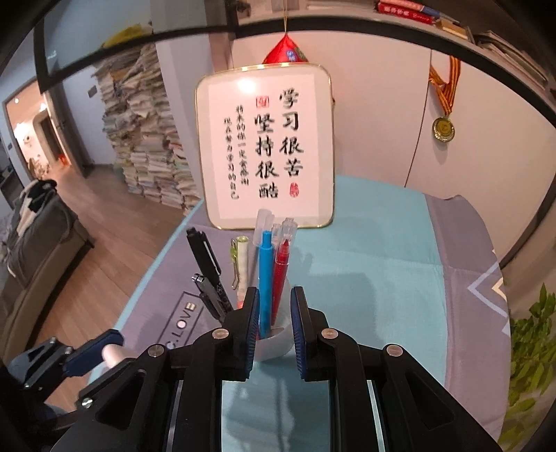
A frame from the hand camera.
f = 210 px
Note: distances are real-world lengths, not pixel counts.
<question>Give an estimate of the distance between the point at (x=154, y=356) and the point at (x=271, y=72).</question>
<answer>321 mm</answer>
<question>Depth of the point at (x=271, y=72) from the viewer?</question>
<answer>230 mm</answer>
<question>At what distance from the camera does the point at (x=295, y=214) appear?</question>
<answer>312 mm</answer>
